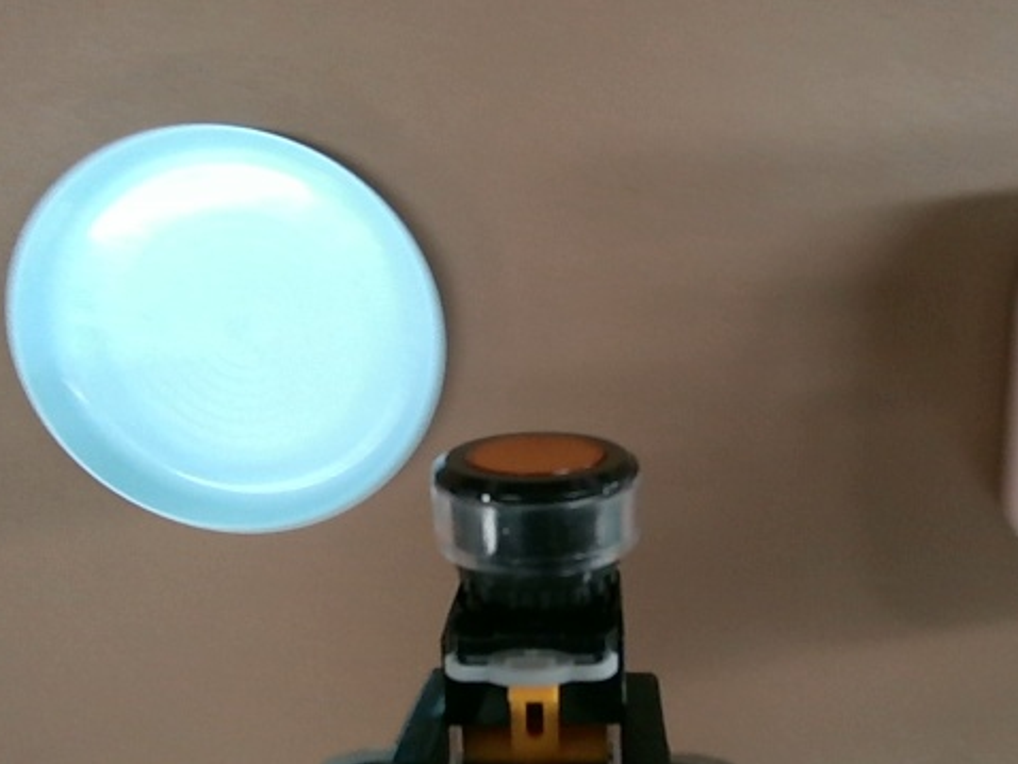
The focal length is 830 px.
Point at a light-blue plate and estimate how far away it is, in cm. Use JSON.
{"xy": [228, 320], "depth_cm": 37.9}
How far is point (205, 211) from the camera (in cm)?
36.3
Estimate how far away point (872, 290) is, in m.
0.432
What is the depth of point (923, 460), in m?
0.466
